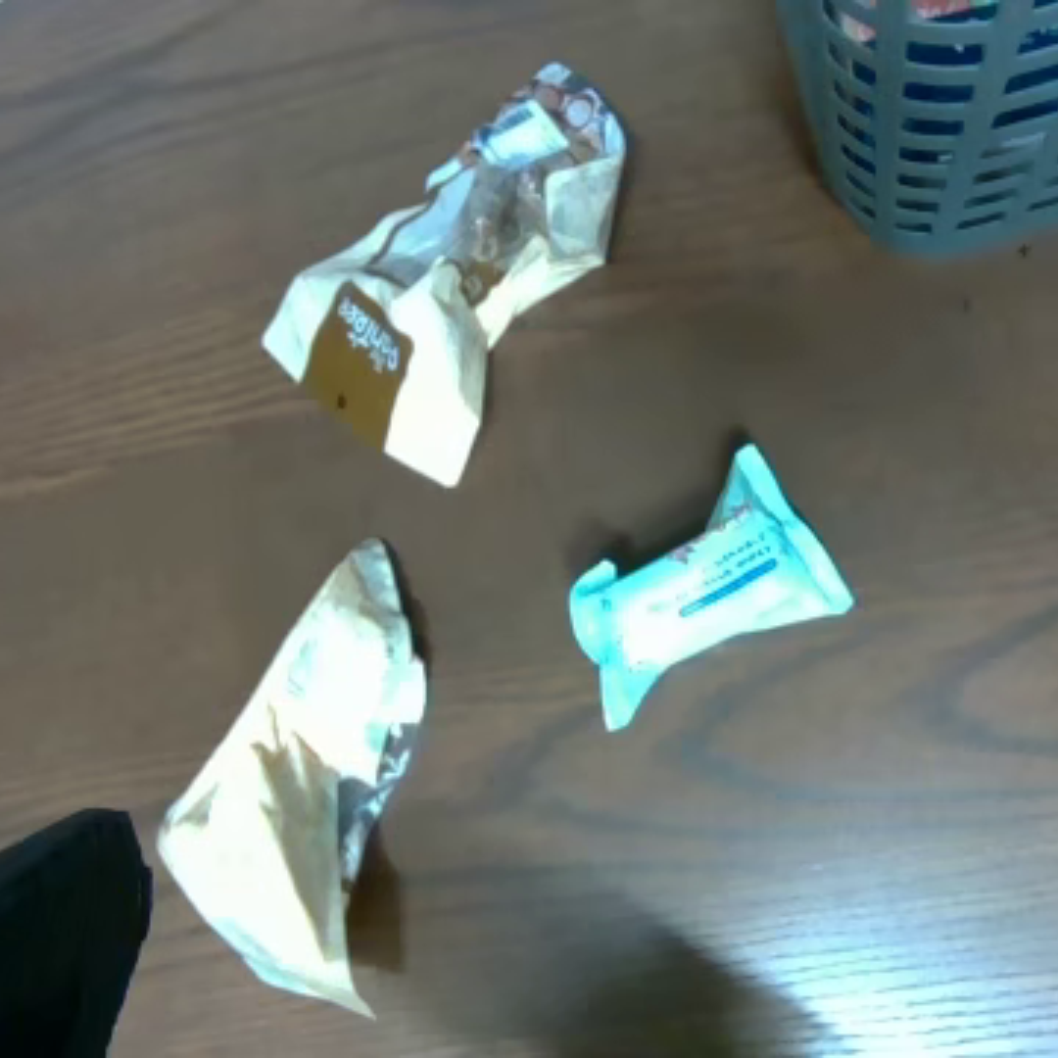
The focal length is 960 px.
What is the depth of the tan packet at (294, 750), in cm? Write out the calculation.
Actual span ≈ 17.7 cm
Endpoints: (257, 972), (323, 584)
Span in the image = √((323 - 257)² + (972 - 584)²) = 394 px
Distance from the camera = focal length · actual span / span in the image = 960 · 17.7 / 394 = 43.1 cm
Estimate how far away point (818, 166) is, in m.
0.490
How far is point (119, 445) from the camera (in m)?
0.544
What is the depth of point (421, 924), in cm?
45.8
